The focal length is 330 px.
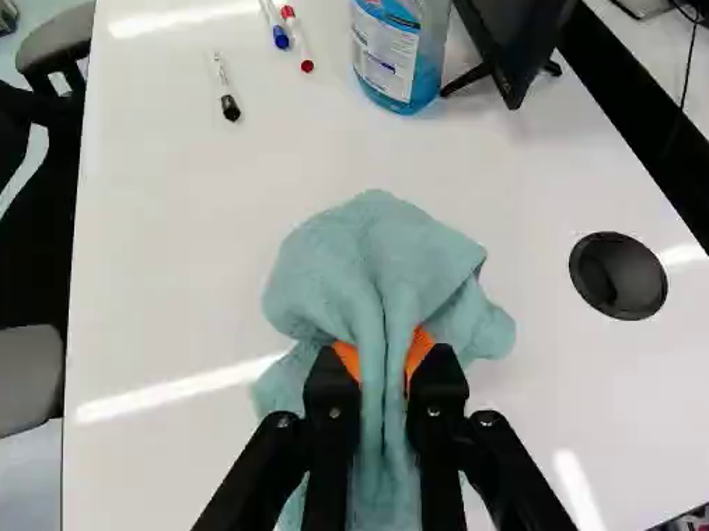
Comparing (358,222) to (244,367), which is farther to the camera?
(244,367)

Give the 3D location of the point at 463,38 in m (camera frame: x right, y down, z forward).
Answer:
(0.146, -0.305, 0.448)

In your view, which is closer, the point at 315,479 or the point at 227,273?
the point at 315,479

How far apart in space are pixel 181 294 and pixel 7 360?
158 millimetres

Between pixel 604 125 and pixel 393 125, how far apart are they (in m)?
0.247

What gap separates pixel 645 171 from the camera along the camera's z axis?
13.44 inches

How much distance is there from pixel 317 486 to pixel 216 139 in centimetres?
39.9

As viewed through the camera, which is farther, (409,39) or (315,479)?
(409,39)

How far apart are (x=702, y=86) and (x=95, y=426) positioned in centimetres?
73.7

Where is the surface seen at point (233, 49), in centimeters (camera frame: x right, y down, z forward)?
(-16.0, -28.6, 46.7)

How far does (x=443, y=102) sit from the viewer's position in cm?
40.3

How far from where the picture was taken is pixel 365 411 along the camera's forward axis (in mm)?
120

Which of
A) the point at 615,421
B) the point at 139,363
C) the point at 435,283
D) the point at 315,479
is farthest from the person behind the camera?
the point at 139,363

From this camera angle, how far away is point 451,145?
0.375 meters

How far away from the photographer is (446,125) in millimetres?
388

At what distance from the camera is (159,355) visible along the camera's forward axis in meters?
0.303

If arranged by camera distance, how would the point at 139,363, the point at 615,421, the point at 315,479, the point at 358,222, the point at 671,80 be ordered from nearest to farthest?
the point at 315,479 < the point at 358,222 < the point at 615,421 < the point at 139,363 < the point at 671,80

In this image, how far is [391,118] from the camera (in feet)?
1.307

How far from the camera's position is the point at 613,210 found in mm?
325

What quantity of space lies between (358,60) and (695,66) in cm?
43.1

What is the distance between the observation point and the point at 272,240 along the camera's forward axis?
13.48 inches

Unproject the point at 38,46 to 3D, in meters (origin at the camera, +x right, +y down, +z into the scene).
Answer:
(-0.522, -0.361, 0.589)

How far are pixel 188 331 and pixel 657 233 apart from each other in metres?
0.461
